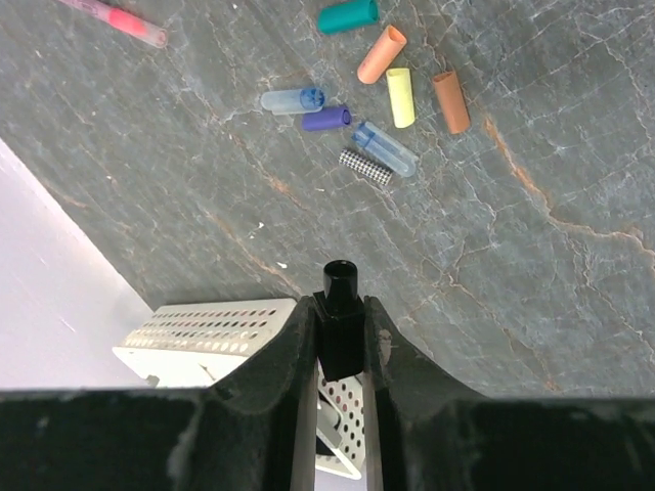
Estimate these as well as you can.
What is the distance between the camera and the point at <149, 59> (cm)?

32.2

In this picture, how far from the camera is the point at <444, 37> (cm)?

21.5

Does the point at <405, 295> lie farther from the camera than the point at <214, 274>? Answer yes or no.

No.

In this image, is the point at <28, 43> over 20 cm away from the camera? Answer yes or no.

Yes.

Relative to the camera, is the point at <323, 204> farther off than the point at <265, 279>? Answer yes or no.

No.

